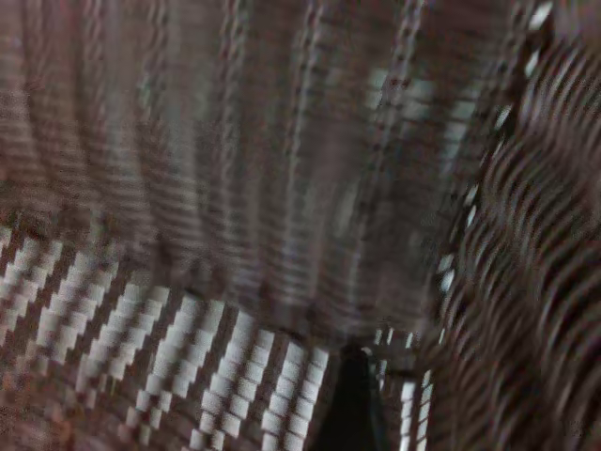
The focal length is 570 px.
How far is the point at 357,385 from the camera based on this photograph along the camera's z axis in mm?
106

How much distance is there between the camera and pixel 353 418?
0.096 metres

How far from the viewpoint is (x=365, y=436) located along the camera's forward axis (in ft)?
0.298

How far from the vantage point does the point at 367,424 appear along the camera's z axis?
0.094m
